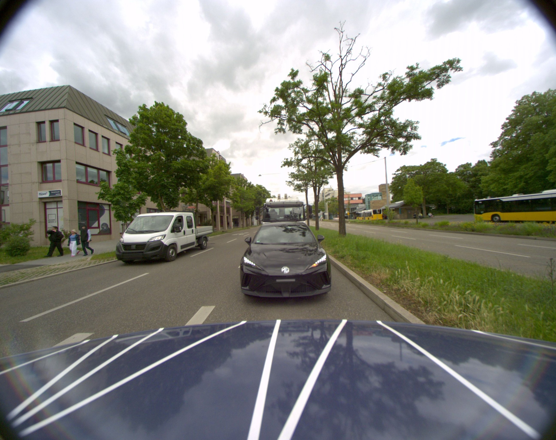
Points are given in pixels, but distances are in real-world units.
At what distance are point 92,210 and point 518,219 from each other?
41.9 m

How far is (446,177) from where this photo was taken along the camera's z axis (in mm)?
37456

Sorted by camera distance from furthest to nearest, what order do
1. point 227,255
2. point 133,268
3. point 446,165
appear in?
point 446,165
point 227,255
point 133,268

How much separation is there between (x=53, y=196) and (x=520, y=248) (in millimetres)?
30235

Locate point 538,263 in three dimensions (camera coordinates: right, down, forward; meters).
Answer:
(8.40, 1.33, 6.33)

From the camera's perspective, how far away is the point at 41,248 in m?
13.8

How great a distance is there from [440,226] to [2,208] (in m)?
39.4

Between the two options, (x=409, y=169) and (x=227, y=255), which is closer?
(x=227, y=255)

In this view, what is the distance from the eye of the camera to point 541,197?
1814 centimetres

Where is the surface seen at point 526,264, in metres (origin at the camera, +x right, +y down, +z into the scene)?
(7.88, 1.34, 6.22)

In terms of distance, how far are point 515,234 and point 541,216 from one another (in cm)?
1087

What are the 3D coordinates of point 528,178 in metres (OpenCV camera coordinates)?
(31.01, -5.46, 24.29)

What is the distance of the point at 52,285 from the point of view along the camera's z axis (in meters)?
5.84

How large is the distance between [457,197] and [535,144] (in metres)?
47.1

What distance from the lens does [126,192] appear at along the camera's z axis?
11374mm

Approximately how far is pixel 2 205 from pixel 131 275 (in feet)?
69.0

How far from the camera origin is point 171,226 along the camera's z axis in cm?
848

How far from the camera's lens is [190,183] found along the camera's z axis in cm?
1953

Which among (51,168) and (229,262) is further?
(51,168)

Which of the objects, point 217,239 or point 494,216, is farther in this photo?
point 494,216

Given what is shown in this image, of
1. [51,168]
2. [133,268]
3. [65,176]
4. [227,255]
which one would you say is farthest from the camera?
[51,168]

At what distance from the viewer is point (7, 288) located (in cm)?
563

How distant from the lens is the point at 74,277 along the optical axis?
22.1ft
